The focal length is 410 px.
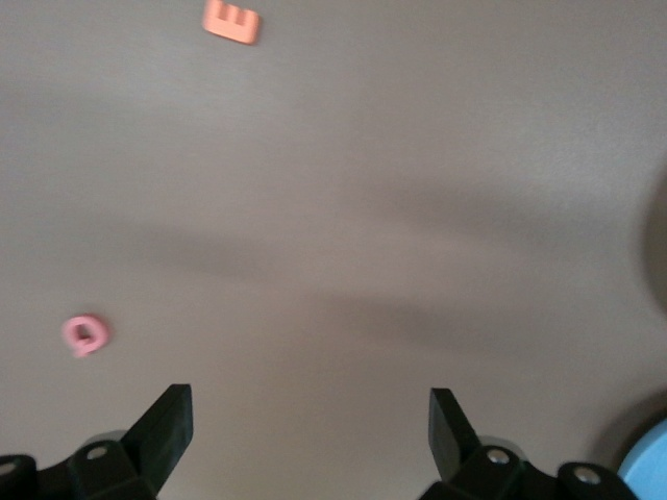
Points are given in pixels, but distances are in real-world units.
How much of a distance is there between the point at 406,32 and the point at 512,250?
171mm

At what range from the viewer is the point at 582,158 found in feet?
0.926

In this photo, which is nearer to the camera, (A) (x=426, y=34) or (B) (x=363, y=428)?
(A) (x=426, y=34)

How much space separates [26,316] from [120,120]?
187 millimetres

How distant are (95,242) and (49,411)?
173mm

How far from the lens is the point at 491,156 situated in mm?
284

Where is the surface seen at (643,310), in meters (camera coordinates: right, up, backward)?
(0.238, -0.044, -0.311)

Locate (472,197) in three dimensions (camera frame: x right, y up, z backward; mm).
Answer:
(99, 41, -293)

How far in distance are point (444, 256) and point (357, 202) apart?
0.077 m

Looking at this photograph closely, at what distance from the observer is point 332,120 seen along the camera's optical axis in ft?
0.926

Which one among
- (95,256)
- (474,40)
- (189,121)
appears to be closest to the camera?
(474,40)

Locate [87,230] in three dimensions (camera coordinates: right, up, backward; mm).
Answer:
(-195, 19, -312)

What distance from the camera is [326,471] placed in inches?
14.38

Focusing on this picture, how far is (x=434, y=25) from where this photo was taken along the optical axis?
263 millimetres

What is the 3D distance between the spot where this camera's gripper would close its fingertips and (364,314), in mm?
161

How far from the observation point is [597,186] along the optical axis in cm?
28.7

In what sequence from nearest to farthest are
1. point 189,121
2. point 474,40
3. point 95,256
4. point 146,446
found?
point 146,446 → point 474,40 → point 189,121 → point 95,256

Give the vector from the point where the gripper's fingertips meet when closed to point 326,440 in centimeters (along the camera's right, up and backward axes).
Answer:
(0.1, -10.2, -19.1)

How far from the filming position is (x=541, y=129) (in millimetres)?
278

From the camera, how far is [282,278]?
31.6 centimetres

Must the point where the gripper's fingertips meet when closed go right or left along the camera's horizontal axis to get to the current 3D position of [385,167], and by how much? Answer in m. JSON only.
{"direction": "right", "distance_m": 0.045}

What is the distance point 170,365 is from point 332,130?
0.772ft

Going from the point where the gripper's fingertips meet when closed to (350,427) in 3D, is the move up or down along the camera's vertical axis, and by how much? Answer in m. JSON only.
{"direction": "down", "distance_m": 0.089}

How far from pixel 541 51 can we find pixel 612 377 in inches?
10.21

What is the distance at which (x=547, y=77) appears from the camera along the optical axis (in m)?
0.269

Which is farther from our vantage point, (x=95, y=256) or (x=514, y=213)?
(x=95, y=256)

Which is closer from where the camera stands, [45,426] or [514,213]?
[514,213]
